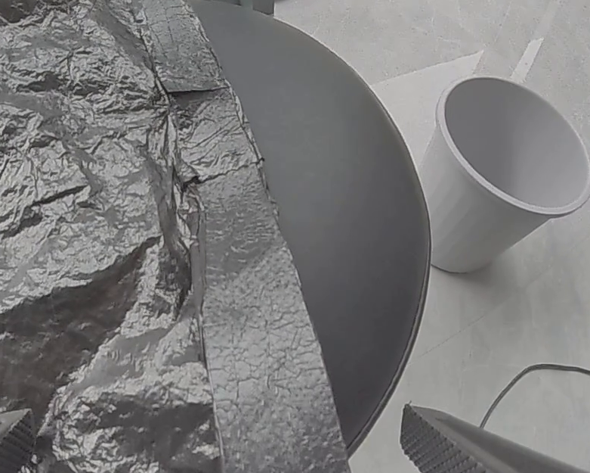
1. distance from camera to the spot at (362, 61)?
It's roughly 875 millimetres from the lens.
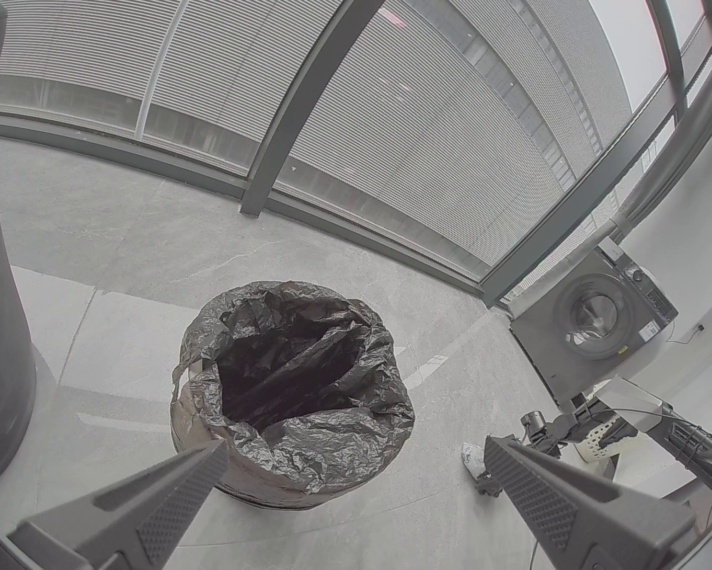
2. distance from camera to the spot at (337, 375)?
It's roughly 323 millimetres from the lens.
